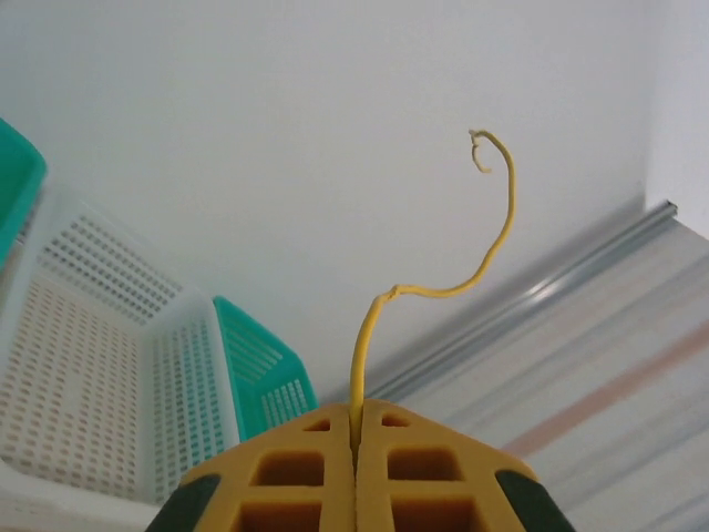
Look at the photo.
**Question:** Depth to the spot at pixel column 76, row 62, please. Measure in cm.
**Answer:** 50.0 cm.

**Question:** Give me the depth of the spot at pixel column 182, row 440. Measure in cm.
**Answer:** 48.0 cm.

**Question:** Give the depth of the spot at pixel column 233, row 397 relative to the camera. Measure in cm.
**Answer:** 51.3 cm.

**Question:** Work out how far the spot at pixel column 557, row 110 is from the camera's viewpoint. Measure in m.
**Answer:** 0.761 m.

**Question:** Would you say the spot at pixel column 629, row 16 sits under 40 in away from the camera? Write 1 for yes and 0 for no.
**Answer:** 1

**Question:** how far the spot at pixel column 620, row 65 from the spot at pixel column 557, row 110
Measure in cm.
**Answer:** 13.0 cm.

